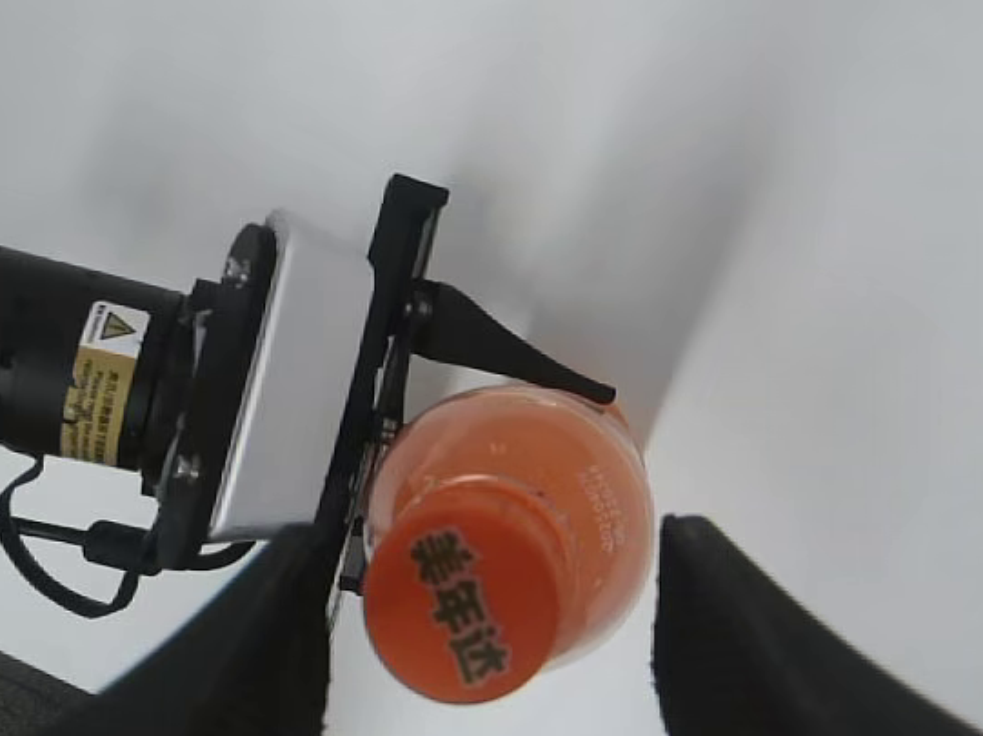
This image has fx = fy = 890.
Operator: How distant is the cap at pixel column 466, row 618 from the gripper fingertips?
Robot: Around 0.7 centimeters
